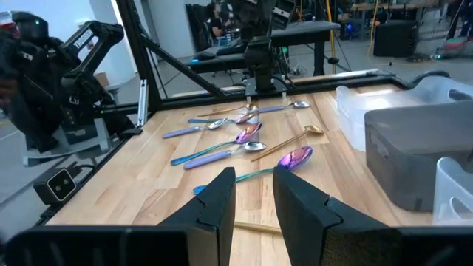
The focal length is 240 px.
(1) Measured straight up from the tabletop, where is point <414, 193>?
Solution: 0.031 metres
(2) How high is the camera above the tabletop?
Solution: 0.246 metres
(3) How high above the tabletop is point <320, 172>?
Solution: 0.000 metres
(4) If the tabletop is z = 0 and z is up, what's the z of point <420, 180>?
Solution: 0.051 metres
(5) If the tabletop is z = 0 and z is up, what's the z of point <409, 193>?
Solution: 0.029 metres
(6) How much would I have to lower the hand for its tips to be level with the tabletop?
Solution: 0.179 metres
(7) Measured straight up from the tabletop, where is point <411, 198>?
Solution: 0.021 metres
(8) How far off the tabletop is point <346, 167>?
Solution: 0.000 metres
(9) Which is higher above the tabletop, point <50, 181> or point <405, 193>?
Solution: point <50, 181>
